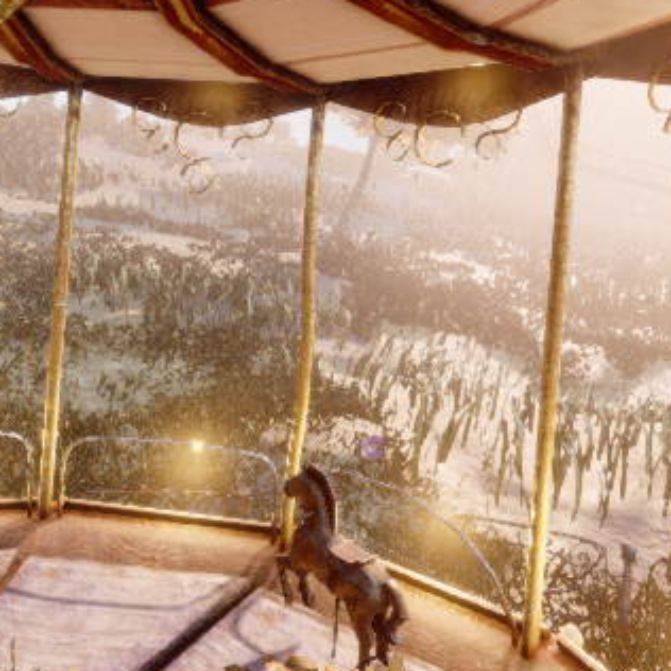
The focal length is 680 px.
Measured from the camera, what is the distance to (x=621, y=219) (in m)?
68.4

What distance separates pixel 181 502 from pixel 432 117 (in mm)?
7044

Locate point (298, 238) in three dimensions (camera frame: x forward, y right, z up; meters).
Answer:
(34.04, -1.82, 5.04)

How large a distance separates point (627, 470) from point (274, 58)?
9.71 metres

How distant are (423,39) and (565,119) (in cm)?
107

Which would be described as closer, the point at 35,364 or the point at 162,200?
the point at 35,364

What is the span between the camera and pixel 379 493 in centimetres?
961

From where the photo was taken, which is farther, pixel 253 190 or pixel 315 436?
pixel 253 190

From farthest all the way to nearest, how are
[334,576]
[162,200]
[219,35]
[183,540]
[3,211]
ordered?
[162,200] → [3,211] → [183,540] → [334,576] → [219,35]

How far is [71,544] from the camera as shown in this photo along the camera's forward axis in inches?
208

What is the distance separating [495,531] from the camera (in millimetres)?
8605

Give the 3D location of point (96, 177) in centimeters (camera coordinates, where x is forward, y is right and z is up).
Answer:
(4009, -1414, 960)

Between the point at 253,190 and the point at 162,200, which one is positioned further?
the point at 253,190

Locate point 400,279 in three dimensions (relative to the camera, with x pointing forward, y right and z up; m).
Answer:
(26.69, 2.60, 2.35)

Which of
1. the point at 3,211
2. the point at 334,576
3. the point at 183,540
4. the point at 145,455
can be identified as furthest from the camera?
the point at 3,211

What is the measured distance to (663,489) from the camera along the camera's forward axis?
10.6 m

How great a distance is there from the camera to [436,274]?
30337 mm

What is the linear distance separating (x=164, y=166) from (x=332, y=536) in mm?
44244

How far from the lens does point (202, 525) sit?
562 centimetres

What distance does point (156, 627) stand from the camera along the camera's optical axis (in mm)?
4321

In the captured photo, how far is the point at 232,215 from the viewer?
120 feet

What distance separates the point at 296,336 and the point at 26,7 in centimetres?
1301

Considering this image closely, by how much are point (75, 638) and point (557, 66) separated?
427 cm
